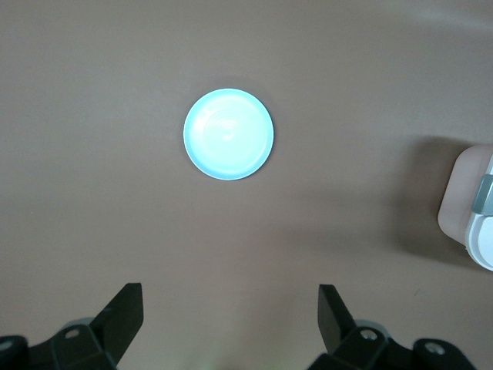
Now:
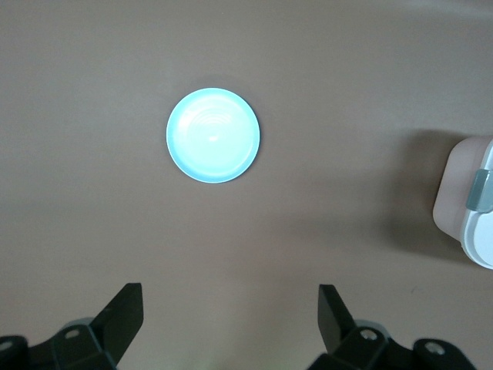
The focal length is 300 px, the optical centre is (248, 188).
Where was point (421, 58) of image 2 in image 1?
[431, 68]
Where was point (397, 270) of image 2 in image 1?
[401, 272]
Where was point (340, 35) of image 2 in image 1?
[354, 43]
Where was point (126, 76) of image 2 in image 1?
[147, 74]
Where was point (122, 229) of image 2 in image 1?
[136, 221]
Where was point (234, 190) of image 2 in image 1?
[246, 187]
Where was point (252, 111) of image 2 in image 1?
[267, 112]
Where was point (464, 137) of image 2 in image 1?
[470, 145]
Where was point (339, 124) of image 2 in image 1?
[350, 128]
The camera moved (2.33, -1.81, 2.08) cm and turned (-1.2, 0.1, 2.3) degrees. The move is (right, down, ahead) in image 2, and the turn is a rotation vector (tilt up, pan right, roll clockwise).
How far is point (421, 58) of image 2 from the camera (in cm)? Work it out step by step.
In image 1: (431, 68)
Lens distortion: small
Corrected for the turn = (431, 68) rotated by (1.2, -0.1, -2.3) degrees = (427, 53)
Parallax in x = 427 - 421 = 6 px, too small to triangulate
Depth ~ 56.6 cm
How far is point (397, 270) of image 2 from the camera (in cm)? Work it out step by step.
In image 1: (401, 272)
Lens distortion: small
Corrected for the turn = (401, 272) rotated by (1.2, -0.1, -2.3) degrees = (403, 259)
Parallax in y = 259 - 270 = -11 px
Pixels from centre = 259 - 188 = 71 px
Depth = (focal length * move down - pixels from centre * move ahead) / parallax = (300 * (-1.81) - 71 * 2.08) / (-11) = (-543 - 147.68) / (-11) = -690.68 / (-11) = 62.8 cm
